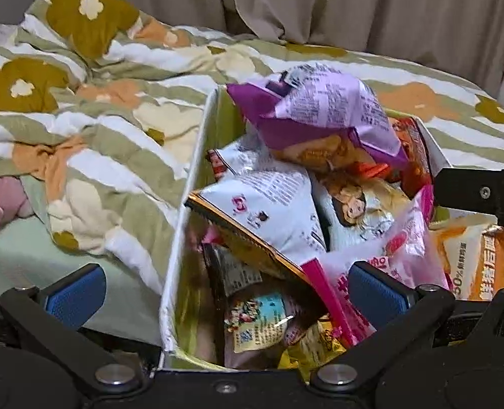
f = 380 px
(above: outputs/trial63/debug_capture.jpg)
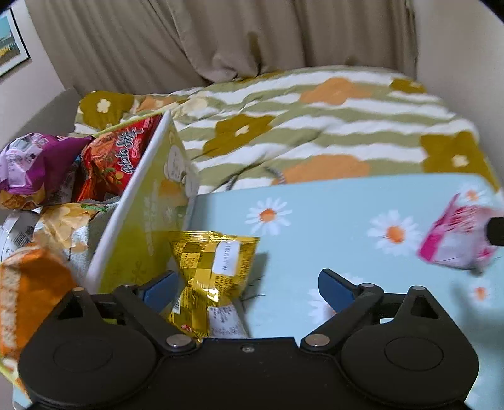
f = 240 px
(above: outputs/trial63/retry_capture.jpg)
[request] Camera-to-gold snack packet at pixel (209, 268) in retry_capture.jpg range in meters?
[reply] 0.186m.
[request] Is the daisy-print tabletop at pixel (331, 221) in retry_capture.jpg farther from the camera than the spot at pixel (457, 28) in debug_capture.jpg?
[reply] No.
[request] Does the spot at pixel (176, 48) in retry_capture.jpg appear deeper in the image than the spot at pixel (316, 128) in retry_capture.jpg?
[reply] Yes.
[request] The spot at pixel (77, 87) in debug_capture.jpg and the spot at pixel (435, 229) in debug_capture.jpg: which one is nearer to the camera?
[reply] The spot at pixel (435, 229) in debug_capture.jpg.
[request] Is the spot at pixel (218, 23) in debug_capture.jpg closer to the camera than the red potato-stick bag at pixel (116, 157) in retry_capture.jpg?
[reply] No.
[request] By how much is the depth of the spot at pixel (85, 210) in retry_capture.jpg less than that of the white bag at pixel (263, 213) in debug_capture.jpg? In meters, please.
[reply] 0.061m.
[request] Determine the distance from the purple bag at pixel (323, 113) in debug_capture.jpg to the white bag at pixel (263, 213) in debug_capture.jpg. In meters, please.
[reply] 0.079m.
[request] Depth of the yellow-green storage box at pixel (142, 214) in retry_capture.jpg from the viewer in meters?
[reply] 0.175m.
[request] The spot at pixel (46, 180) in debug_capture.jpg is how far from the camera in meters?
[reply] 0.649m.
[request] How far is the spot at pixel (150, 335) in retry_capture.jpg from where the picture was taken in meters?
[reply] 0.062m.
